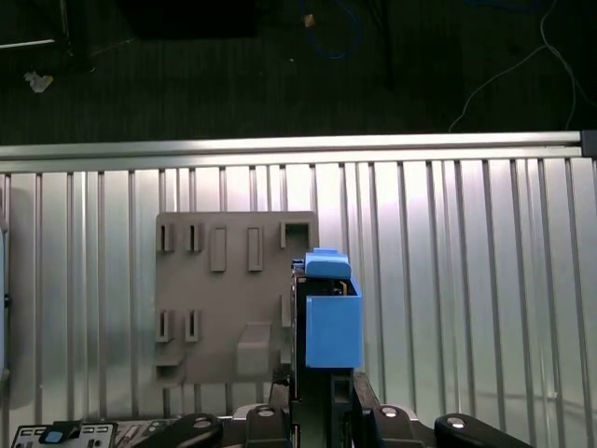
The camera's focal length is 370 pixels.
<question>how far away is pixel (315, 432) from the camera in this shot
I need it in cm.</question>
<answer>13.0 centimeters.</answer>
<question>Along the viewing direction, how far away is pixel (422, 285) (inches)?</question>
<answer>19.3 inches.</answer>
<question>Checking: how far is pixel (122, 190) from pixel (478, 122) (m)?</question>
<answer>1.273 meters.</answer>
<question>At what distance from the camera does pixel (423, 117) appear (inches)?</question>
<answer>51.9 inches.</answer>
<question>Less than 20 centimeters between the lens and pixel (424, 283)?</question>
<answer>No.</answer>
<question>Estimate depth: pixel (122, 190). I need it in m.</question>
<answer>0.476 meters.</answer>
